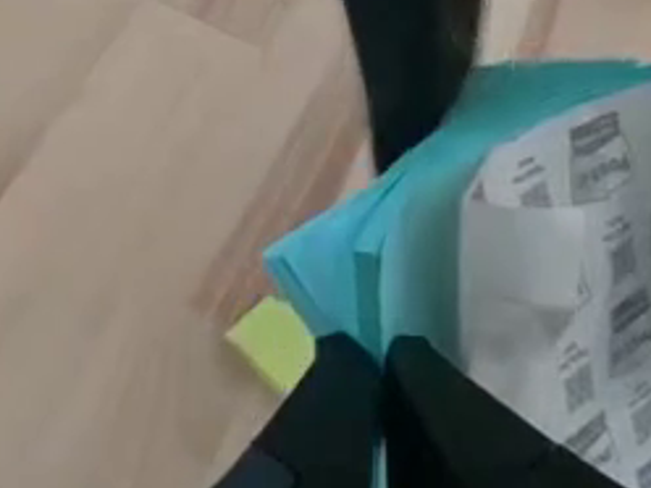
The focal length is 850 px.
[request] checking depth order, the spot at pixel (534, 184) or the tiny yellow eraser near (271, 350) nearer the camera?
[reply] the spot at pixel (534, 184)
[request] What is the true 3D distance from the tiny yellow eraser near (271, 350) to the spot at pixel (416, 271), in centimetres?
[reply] around 15.0cm
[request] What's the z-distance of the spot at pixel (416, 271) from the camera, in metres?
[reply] around 0.109m
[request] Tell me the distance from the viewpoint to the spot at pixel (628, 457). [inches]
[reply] around 5.5in
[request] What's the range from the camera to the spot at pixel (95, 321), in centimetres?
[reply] around 24.9cm
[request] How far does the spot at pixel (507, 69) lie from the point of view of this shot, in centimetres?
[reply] around 15.0cm
